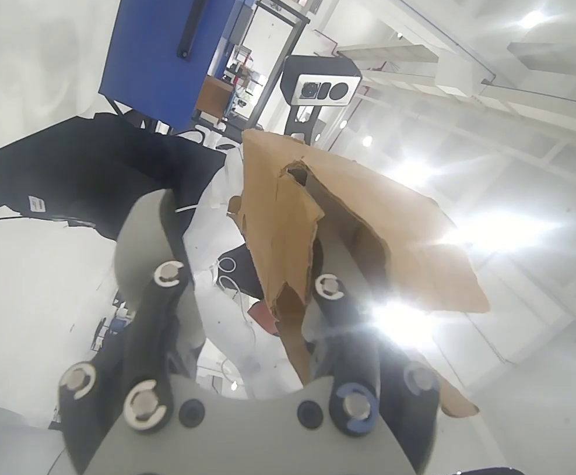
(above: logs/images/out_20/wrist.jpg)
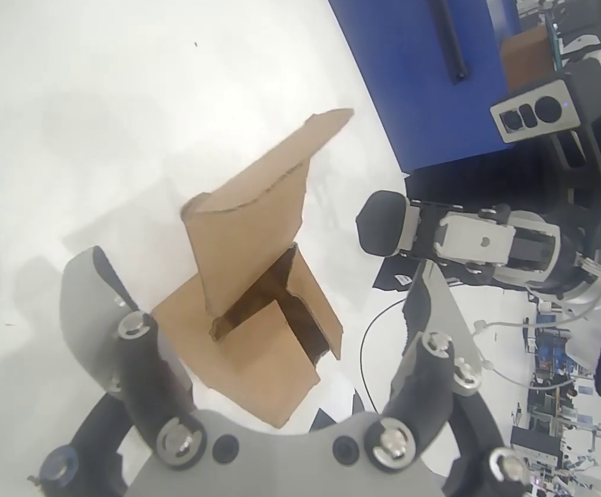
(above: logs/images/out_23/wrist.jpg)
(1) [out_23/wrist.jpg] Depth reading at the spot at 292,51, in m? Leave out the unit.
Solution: 0.3
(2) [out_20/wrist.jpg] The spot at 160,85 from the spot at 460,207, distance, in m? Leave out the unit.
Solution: 5.7
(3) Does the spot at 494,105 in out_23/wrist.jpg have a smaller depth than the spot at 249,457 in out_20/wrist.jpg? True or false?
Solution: false
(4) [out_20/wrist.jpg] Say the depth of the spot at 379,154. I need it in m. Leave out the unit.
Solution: 6.8
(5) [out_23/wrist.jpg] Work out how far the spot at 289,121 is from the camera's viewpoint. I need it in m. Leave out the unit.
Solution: 0.3
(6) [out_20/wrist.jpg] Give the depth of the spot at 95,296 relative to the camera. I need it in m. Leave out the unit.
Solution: 4.4
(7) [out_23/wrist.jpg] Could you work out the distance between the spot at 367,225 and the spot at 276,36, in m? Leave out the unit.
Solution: 0.2
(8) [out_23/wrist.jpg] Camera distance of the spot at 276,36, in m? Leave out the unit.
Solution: 0.3
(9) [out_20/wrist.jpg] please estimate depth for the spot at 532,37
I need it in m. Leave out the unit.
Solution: 4.2
